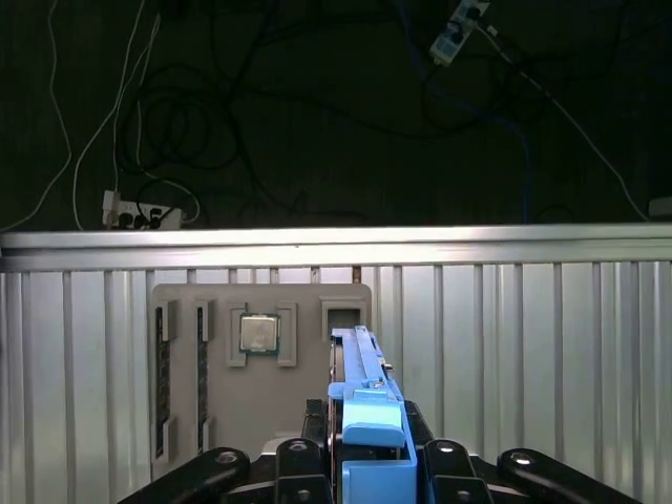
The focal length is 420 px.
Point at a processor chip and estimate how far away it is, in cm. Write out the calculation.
Pixel: (259, 330)
Endpoints: (241, 332), (279, 334)
Size in pixels = sqrt((279 - 241)^2 + (334 - 332)^2) = 38 px
True size ≈ 3.5 cm
Distance = focal length * true size / size in pixels = 420 * 3.5 / 38 = 38.7 cm
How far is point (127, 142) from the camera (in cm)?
123.3
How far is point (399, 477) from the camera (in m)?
0.111
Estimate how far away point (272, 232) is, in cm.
40.2
